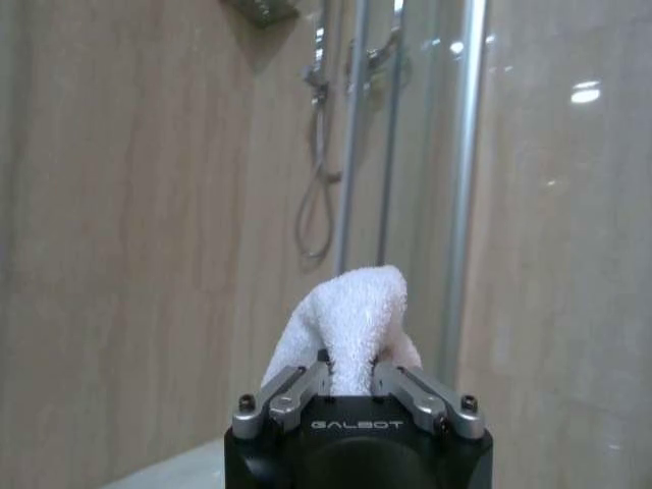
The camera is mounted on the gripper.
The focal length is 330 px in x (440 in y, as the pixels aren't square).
camera-to-spot at pixel (286, 282) distance = 48 in
nearer of the spot at pixel (535, 273) and the spot at pixel (277, 395) = the spot at pixel (277, 395)
far object the spot at pixel (151, 178) vs the spot at pixel (315, 303) = the spot at pixel (151, 178)
the spot at pixel (464, 324) distance from lens = 33 in
3D distance between the spot at pixel (151, 178) and the spot at pixel (535, 273) = 44 in
the spot at pixel (206, 422) depth (from camera) = 50 in
